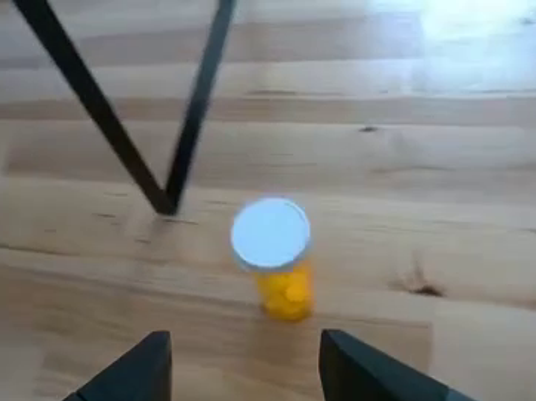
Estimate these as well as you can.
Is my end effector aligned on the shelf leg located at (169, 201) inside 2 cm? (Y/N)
N
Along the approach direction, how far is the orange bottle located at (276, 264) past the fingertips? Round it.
~5 cm
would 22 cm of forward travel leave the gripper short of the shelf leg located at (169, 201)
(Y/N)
N
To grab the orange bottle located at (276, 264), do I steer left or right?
Right
